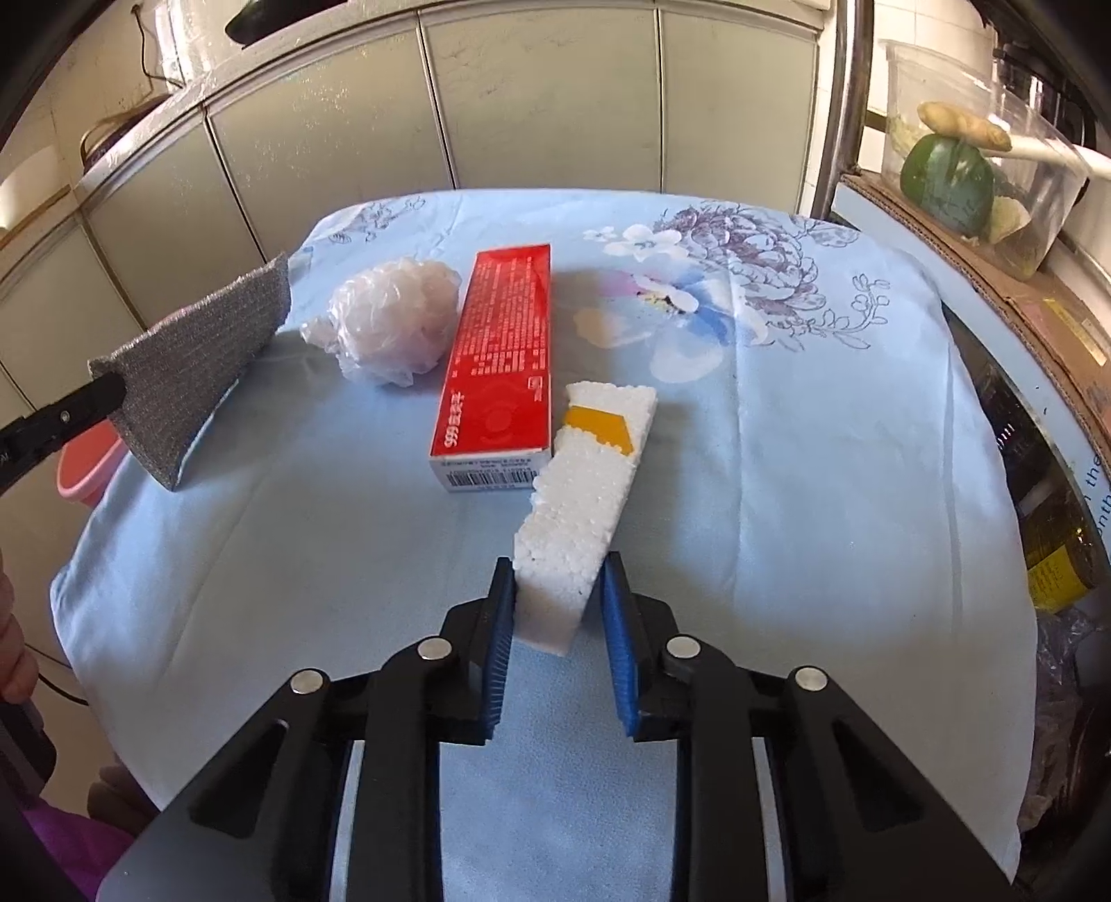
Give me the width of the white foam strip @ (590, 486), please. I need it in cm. approx. 3 cm
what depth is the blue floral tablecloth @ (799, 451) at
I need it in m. approx. 0.15 m
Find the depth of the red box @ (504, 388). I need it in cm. approx. 15 cm
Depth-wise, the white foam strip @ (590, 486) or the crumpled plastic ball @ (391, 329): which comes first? the white foam strip
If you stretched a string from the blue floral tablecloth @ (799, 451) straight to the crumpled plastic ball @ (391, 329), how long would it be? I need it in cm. approx. 17 cm
